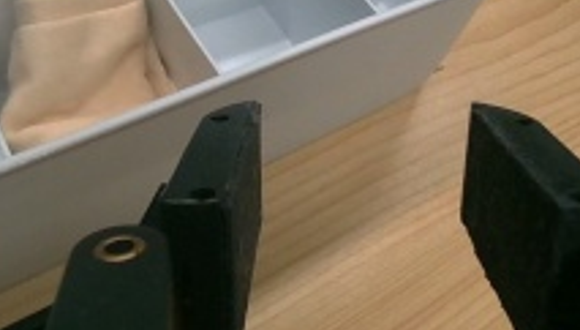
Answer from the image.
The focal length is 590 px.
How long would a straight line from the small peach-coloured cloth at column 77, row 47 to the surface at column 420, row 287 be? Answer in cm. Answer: Approx. 14.2 cm
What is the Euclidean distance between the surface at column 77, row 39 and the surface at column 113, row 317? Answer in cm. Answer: Approx. 13.8 cm
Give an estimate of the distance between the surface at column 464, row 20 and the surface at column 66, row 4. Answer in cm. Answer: Approx. 13.6 cm
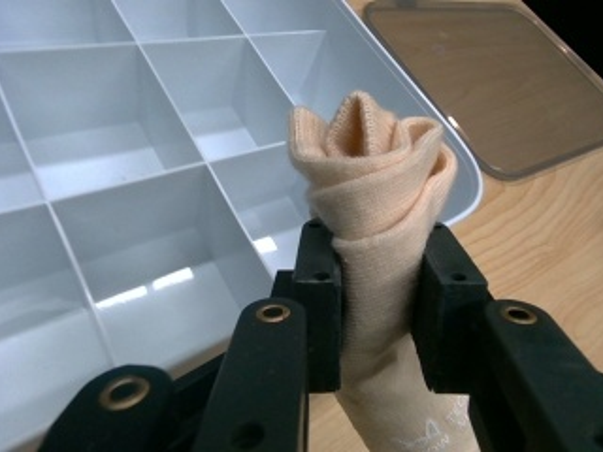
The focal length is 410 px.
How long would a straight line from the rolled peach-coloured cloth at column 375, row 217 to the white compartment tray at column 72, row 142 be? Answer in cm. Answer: Approx. 21.1 cm
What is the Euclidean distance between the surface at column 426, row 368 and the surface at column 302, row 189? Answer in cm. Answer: Approx. 17.5 cm
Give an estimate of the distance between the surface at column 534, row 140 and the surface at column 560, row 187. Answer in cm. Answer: Approx. 5.5 cm
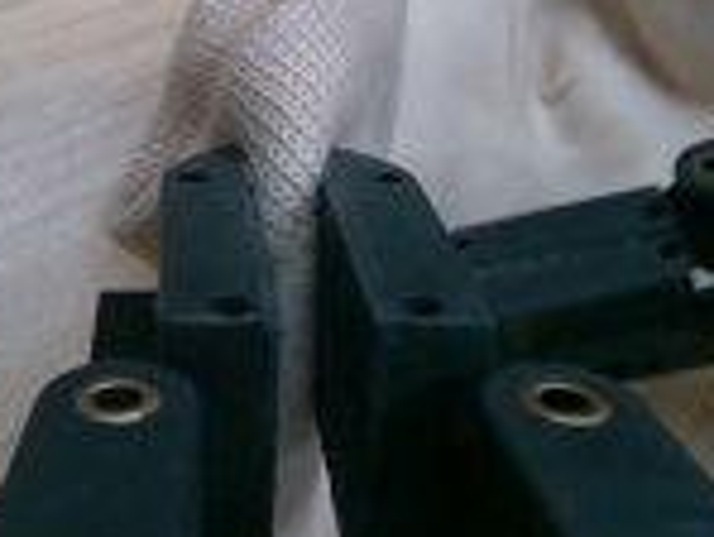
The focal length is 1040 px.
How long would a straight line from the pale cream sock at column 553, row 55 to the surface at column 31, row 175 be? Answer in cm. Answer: Approx. 10.4 cm
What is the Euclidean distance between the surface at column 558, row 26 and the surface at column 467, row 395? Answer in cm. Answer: Approx. 14.2 cm
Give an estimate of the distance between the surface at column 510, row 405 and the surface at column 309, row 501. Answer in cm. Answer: Approx. 3.5 cm
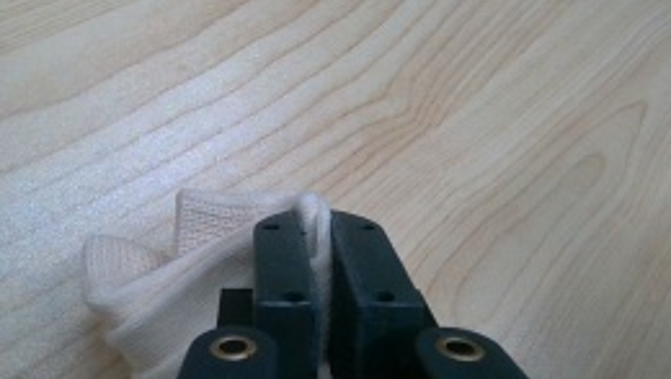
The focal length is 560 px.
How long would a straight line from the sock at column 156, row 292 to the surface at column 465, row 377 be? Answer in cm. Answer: Approx. 5.3 cm
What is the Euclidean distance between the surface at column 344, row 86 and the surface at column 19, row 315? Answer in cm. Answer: Approx. 11.6 cm
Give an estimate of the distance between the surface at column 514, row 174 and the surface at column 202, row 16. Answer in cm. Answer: Approx. 11.2 cm
